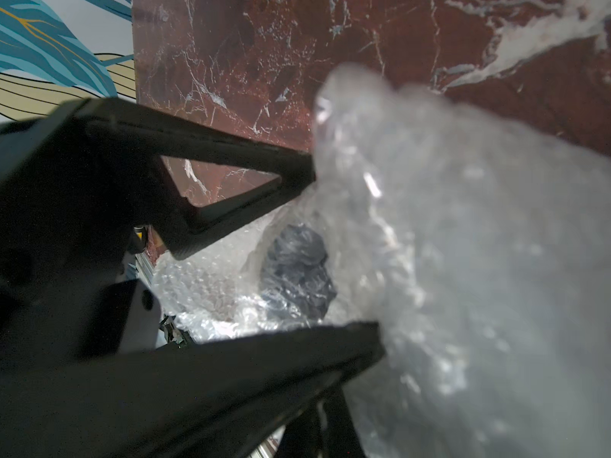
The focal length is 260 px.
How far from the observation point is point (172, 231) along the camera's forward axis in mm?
117

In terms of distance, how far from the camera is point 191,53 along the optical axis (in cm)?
29.5

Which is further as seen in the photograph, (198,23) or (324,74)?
(198,23)

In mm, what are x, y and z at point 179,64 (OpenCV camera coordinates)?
(-154, -189, 321)

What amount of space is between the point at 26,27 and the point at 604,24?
636 mm

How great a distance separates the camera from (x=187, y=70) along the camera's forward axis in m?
0.307

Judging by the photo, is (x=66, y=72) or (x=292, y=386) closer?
(x=292, y=386)

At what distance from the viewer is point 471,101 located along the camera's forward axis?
115 millimetres

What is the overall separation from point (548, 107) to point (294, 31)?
0.161 meters

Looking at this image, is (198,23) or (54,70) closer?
(198,23)

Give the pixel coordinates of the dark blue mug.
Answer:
(298,270)

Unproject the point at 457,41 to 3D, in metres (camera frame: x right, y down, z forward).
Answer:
(0.071, -0.081, 0.115)

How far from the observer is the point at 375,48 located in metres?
0.142

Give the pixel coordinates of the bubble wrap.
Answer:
(492, 258)

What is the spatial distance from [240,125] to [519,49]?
0.213 metres

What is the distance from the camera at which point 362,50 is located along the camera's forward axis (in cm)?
14.9

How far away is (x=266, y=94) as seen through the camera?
0.215 meters

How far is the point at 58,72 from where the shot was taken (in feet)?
1.418

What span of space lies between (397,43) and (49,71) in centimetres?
56.1
